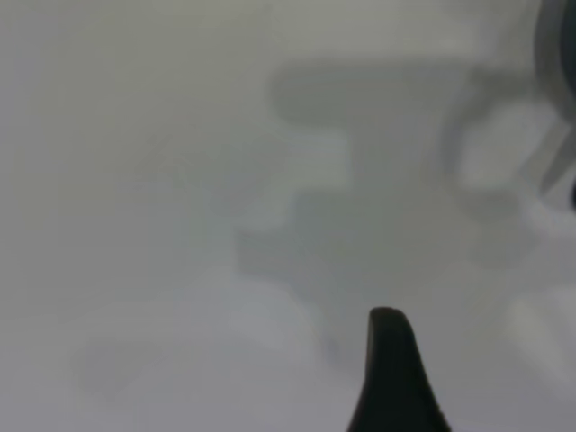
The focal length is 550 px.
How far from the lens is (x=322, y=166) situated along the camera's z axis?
268mm

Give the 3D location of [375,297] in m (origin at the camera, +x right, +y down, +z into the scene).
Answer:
(0.041, 0.038, 0.278)

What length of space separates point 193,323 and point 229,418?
2.24 inches

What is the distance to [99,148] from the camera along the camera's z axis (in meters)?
0.279

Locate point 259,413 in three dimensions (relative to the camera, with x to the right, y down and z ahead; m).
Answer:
(-0.019, 0.104, 0.300)

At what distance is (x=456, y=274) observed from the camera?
27.0 cm

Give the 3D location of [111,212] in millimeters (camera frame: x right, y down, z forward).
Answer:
(-94, -5, 285)

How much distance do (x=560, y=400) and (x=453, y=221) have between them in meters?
0.105

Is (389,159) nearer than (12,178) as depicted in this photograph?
Yes

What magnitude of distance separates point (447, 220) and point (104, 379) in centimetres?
20.4

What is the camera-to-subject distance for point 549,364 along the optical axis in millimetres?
273

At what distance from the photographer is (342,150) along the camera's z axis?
26.5cm

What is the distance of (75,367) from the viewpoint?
0.309 meters

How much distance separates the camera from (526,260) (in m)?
0.264

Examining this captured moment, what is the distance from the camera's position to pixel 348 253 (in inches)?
10.83

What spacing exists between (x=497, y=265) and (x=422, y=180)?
0.055 meters

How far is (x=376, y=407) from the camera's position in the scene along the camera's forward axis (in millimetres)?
84

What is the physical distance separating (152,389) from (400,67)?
0.213 meters

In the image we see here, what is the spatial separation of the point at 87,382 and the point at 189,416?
0.197 feet

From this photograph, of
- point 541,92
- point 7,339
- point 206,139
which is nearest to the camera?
point 541,92

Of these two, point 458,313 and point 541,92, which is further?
point 458,313

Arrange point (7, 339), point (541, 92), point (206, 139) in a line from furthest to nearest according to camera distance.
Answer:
point (7, 339) → point (206, 139) → point (541, 92)

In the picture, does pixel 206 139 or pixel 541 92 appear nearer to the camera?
pixel 541 92
